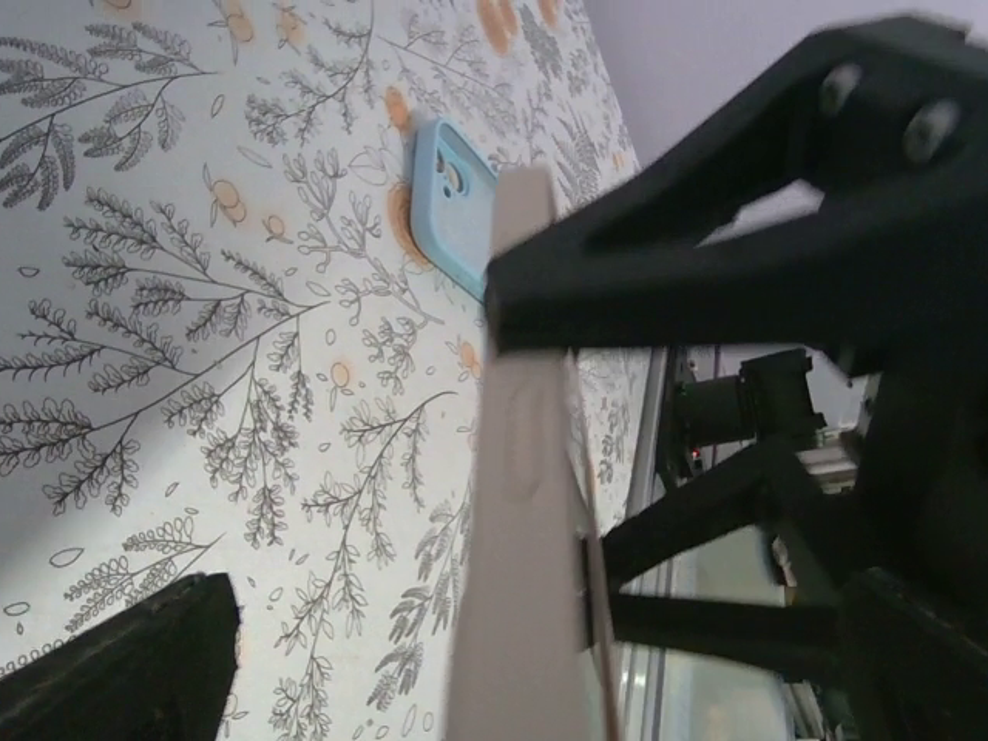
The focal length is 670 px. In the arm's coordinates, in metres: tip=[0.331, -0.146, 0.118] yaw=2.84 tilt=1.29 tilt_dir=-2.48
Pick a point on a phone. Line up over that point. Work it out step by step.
Phone: pixel (454, 178)
Spot straight below the gripper: (75, 642)
Offset right in the picture ~ 0.127 m
Offset up in the picture ~ 0.233 m
Picture right, in the arm's axes = (cos(yaw), sin(yaw)) = (cos(2.84), sin(2.84)) = (-0.955, 0.297)
Picture up, in the arm's axes = (-sin(yaw), cos(yaw)) = (-0.297, -0.955)
Move = offset right * picture right + offset up * picture up = 0.127 * (-0.955, 0.297) + 0.233 * (-0.297, -0.955) = (-0.190, -0.185) m
Target = tip + move = (0.331, -0.146) + (-0.190, -0.185) = (0.141, -0.331) m
Length of the move = sqrt((-0.190)**2 + (-0.185)**2) = 0.265 m
Already lined up (within 0.02 m)? 0.265 >= 0.02, so no
